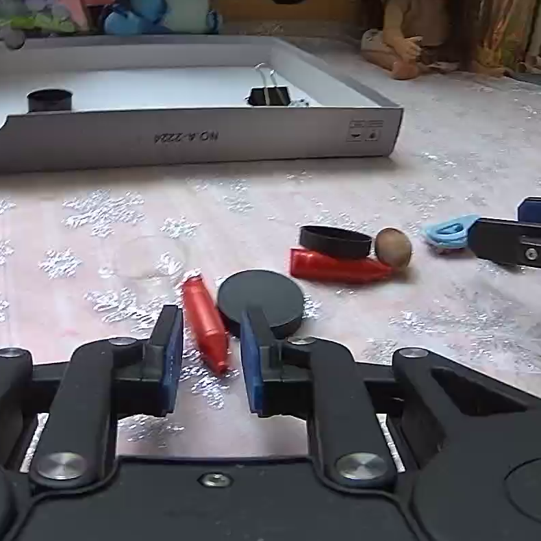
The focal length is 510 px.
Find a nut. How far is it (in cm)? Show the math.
Position in the image: (394, 248)
Edges: (374, 238), (411, 259)
Span in pixels = √((411 - 374)² + (259 - 238)²) = 43 px
Real span ≈ 2.0 cm
Depth = focal length · real span / span in pixels = 510 · 2.0 / 43 = 23.7 cm
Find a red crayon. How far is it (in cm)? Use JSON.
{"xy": [207, 322], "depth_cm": 17.4}
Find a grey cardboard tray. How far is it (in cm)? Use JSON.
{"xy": [151, 147], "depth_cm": 29.1}
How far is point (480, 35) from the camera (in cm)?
63.0
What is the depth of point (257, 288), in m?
0.196
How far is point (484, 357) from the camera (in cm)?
17.7
